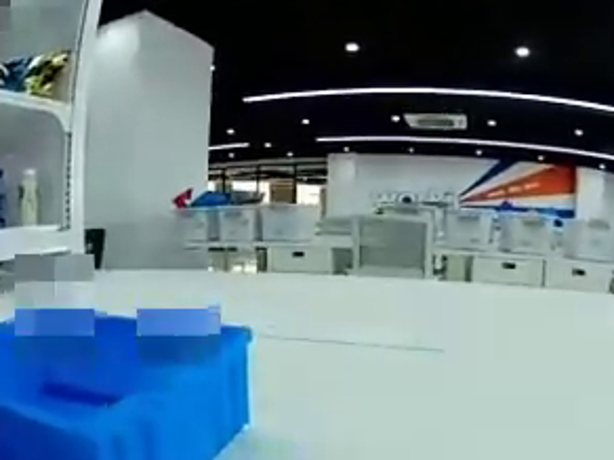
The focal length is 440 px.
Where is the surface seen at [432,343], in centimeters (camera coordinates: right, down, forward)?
(15.4, 13.6, 51.4)

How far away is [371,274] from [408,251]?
0.810ft

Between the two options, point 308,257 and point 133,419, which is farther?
point 308,257

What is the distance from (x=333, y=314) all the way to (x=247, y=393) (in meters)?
0.387

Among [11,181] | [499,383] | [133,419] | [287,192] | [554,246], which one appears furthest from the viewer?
[287,192]

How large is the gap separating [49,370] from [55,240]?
926 mm

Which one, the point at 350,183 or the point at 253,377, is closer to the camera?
the point at 253,377

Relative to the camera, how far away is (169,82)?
122.68 inches

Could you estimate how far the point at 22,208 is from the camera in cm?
112.3

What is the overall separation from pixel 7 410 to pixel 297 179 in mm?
5596

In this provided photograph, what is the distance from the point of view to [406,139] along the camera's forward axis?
18.723 feet

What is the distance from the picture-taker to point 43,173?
3.911 feet

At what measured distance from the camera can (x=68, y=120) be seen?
1168 millimetres

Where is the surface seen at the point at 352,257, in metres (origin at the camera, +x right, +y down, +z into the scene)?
(0.256, 0.154, 2.505)

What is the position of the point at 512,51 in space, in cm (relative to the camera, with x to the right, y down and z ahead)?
(197.3, -190.6, 387.4)

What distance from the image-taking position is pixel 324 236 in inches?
106.35

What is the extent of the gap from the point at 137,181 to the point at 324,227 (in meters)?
1.256

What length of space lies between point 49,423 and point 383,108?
5.738 meters

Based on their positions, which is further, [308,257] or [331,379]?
[308,257]

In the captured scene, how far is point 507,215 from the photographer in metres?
2.245

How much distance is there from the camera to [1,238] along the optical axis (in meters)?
0.939

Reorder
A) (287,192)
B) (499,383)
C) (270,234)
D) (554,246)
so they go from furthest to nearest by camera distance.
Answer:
(287,192), (270,234), (554,246), (499,383)

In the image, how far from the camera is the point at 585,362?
0.424 metres
